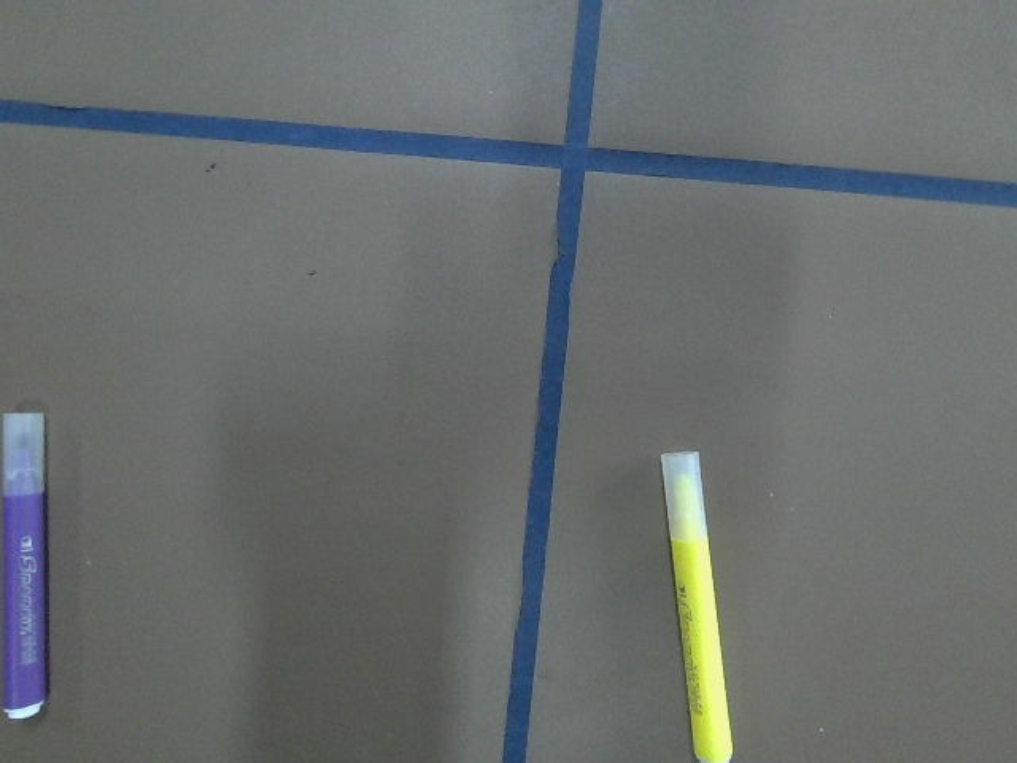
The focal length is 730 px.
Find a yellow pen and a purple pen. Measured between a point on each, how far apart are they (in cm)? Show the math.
Yellow pen: pixel (696, 612), depth ≈ 31.0 cm
Purple pen: pixel (24, 566), depth ≈ 32.2 cm
Gap across the image ≈ 29.2 cm
Depth gap = 32.2 - 31.0 = 1.2 cm
Distance = √(gap across the image² + depth gap²) = √(29.2² + 1.2²) = 29.2 cm
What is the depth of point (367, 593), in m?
0.324
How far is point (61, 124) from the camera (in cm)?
32.9
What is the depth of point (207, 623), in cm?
32.6
